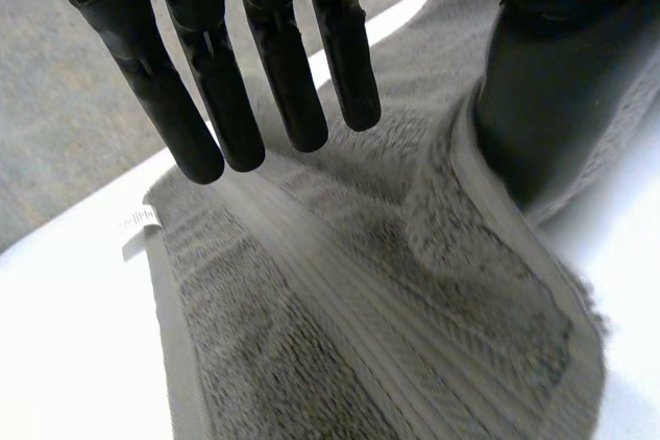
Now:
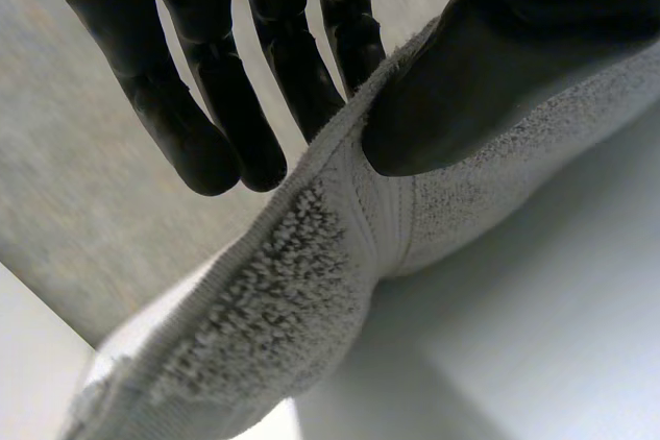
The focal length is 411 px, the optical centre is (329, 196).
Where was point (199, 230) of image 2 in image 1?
[115, 135]
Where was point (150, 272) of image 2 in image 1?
[55, 180]
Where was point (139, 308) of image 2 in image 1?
[43, 219]
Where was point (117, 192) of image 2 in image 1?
[8, 80]
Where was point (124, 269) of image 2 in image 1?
[22, 174]
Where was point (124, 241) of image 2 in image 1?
[21, 141]
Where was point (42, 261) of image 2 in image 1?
out of view
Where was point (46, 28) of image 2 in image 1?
out of view
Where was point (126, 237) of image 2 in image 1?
[23, 136]
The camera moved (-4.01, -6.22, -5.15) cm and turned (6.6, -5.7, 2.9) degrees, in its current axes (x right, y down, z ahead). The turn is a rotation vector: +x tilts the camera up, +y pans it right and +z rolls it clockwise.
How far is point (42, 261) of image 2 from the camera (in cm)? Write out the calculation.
In image 1: out of view, so can't triangulate
Depth by eye ≈ 62.7 cm
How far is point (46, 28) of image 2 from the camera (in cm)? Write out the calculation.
In image 1: out of view, so can't triangulate
Depth by eye ≈ 57.3 cm
